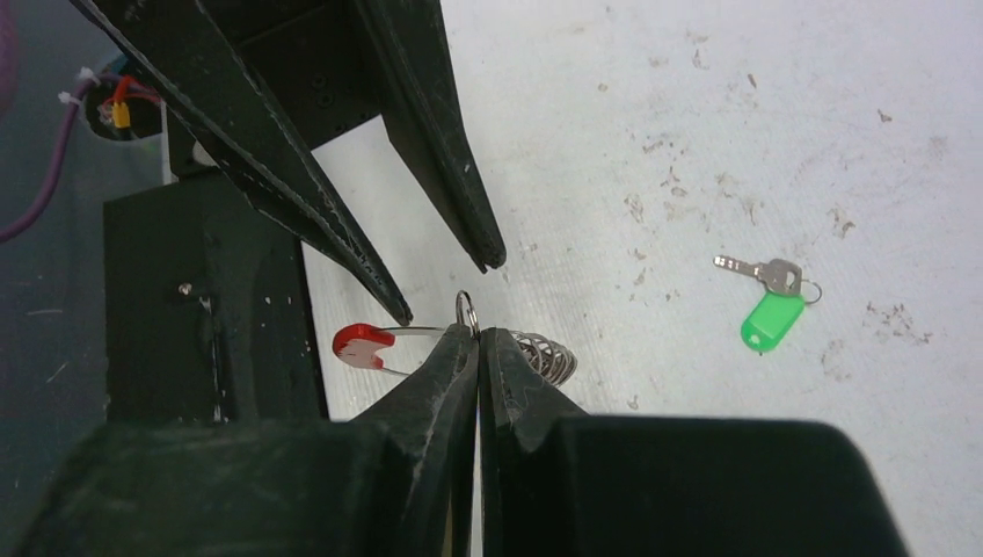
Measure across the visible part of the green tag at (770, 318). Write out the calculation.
Actual span ~ 2.3 cm
Edges: (755, 306), (787, 331)
Apparent span = sqrt((787 - 755)**2 + (331 - 306)**2) = 41 px
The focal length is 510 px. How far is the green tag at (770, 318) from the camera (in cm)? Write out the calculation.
Depth = focal length * actual span / apparent span = 510 * 2.3 / 41 = 28.6 cm
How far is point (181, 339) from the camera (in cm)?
32.7
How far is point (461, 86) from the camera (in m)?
0.382
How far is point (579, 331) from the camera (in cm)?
31.4
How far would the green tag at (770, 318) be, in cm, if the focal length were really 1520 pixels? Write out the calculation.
Depth = focal length * actual span / apparent span = 1520 * 2.3 / 41 = 85.3 cm
